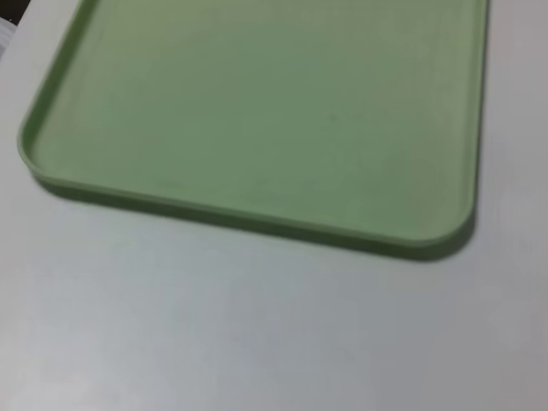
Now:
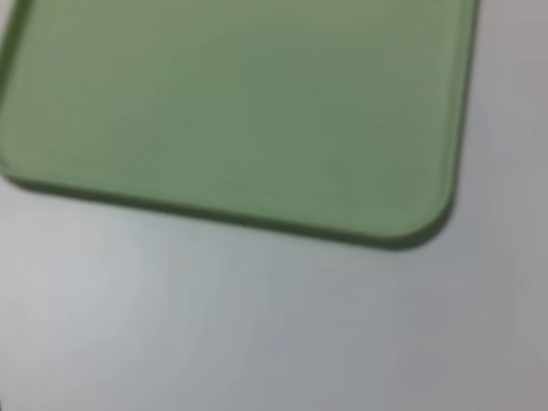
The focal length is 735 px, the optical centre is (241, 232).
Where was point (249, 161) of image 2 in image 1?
[276, 178]
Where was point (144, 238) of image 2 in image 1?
[174, 243]
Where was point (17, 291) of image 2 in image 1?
[47, 289]
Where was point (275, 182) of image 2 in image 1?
[302, 196]
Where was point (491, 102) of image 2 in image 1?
[506, 132]
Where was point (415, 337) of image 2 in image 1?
[444, 339]
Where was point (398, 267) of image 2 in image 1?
[424, 274]
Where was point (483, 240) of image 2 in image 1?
[507, 251]
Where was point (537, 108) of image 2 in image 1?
out of view
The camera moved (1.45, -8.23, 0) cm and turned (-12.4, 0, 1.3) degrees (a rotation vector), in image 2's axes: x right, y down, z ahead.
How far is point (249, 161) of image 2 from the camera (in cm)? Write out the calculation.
In image 1: (276, 178)
Lens distortion: small
Corrected for the turn = (276, 178) rotated by (12.4, 0, -1.3) degrees = (274, 12)
Disparity in y = 12 − 161 = -149 px
Pixels from centre = 12 − 232 = -220 px
Depth = (focal length × move down − pixels from centre × move ahead) / disparity = (735 × (-8.23) − (-220) × 0) / (-149) = (-6049.05 − 0) / (-149) = -6049.05 / (-149) = 40.6 cm
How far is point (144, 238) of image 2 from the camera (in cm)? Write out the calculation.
In image 1: (174, 243)
Lens distortion: small
Corrected for the turn = (174, 243) rotated by (12.4, 0, -1.3) degrees = (171, 83)
Disparity in y = 83 − 238 = -155 px
Pixels from centre = 83 − 232 = -149 px
Depth = (focal length × move down − pixels from centre × move ahead) / disparity = (735 × (-8.23) − (-149) × 0) / (-155) = (-6049.05 − 0) / (-155) = -6049.05 / (-155) = 39.0 cm
